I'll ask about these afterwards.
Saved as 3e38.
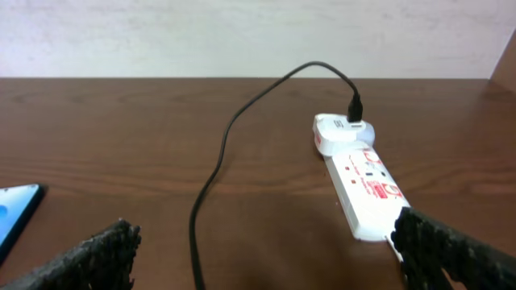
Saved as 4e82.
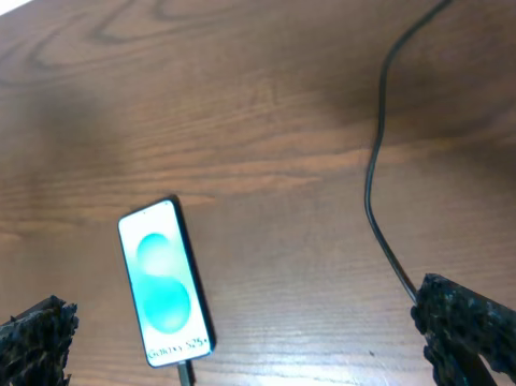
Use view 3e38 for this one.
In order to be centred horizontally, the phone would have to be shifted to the right.
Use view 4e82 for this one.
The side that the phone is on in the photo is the left.
